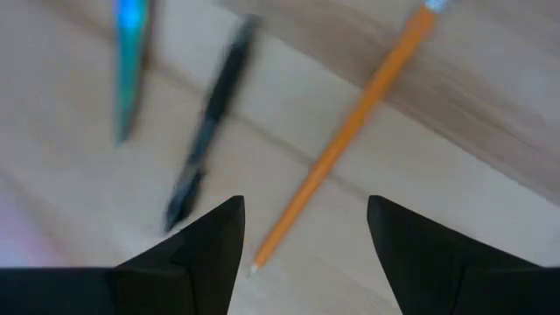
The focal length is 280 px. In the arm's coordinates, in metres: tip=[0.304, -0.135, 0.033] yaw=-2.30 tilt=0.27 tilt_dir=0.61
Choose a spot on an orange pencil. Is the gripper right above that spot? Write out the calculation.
Orange pencil: at (340, 139)
Spot straight below the gripper: (322, 175)
Offset right in the image ≈ 0.008 m
Offset up in the image ≈ 0.019 m
Image right, in the arm's axes = (cos(yaw), sin(yaw)) = (cos(-2.30), sin(-2.30)) = (-0.666, -0.746)
Image up, in the arm's axes = (-sin(yaw), cos(yaw)) = (0.746, -0.666)
Move = offset right * image right + offset up * image up = 0.008 * (-0.666, -0.746) + 0.019 * (0.746, -0.666) = (0.009, -0.019) m
Target = tip + move = (0.304, -0.135) + (0.009, -0.019) = (0.313, -0.154) m
Length of the move = sqrt(0.009^2 + (-0.019)^2) = 0.021 m
Lined up (within 0.02 m)? 0.021 >= 0.02, so no
